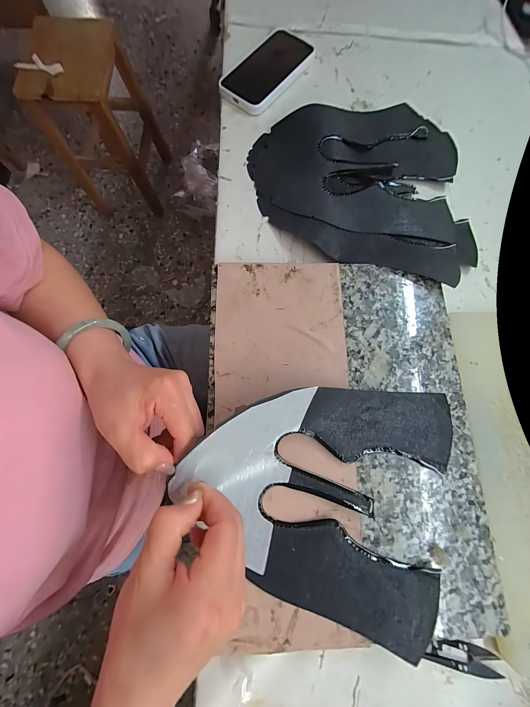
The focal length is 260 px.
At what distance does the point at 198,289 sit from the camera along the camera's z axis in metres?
1.100

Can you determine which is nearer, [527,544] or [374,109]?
[527,544]

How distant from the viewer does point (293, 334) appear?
0.295 meters

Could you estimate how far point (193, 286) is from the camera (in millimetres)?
1098

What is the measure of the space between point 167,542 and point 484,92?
2.399 ft

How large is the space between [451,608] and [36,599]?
37.3 cm

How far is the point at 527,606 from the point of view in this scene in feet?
0.801

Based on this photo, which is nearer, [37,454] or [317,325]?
[37,454]

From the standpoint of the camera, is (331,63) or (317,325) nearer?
(317,325)

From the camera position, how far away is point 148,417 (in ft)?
0.684

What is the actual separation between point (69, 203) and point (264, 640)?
1588mm

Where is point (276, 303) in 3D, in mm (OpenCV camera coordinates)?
(13, -59, 304)

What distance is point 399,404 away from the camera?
27.8 cm

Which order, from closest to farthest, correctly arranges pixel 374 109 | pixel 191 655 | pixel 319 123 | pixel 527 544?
pixel 191 655 → pixel 527 544 → pixel 319 123 → pixel 374 109

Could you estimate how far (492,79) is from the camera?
0.429 metres

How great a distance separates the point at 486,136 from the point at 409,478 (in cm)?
52.5

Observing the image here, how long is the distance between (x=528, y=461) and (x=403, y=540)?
15.8cm

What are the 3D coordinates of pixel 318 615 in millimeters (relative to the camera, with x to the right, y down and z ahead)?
(48, 235, 234)

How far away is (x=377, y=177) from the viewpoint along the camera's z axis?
1.204 feet

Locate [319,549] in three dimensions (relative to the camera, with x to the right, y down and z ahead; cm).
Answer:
(5.1, 18.3, 24.5)

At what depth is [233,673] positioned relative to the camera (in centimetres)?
24.0

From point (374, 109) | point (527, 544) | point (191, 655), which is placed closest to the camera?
point (191, 655)

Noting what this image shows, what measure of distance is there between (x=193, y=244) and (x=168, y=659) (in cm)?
122.0
